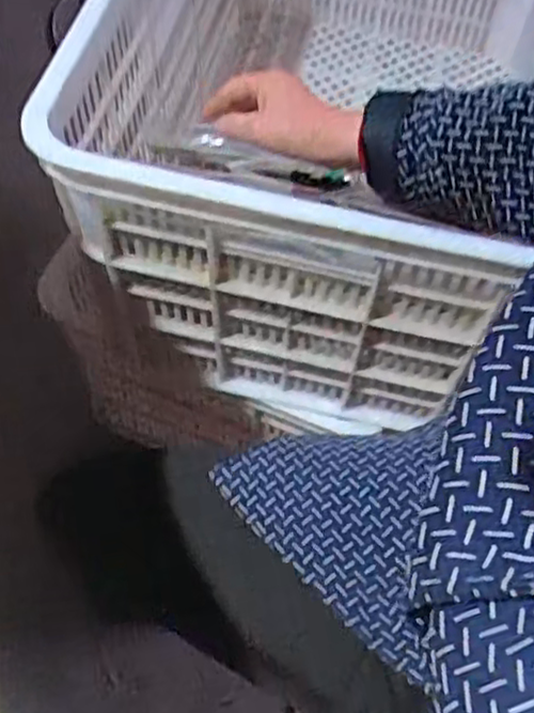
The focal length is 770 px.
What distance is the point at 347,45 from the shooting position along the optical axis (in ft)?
3.434

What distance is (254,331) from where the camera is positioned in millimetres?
709

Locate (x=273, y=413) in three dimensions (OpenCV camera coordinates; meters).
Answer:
(0.008, 0.060, 0.831)

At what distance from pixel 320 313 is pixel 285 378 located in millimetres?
141

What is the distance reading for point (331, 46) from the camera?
3.440ft

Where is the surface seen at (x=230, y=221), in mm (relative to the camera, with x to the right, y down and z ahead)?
(-26, -98, 560)

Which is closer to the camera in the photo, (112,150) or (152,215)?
(152,215)

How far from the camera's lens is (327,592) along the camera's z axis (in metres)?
0.458

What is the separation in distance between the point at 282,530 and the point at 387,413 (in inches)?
12.44

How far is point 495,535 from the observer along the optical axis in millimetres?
241

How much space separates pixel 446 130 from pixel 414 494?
0.246 metres

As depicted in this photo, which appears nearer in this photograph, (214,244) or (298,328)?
(214,244)

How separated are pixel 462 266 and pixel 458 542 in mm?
322

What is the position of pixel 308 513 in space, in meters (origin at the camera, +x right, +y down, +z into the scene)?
(0.027, 0.101, 0.502)

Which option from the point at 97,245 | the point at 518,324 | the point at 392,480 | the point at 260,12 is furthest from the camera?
the point at 260,12

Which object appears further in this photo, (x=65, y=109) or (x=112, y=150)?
(x=112, y=150)

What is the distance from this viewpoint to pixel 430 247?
53.0 centimetres

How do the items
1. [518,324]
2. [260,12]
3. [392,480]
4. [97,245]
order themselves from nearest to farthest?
[518,324] → [392,480] → [97,245] → [260,12]

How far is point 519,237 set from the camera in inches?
20.19

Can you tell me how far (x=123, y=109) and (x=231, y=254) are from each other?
0.221 meters

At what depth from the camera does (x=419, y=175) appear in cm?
54.2

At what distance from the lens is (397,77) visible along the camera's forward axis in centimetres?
103.6

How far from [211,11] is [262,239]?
49.4cm
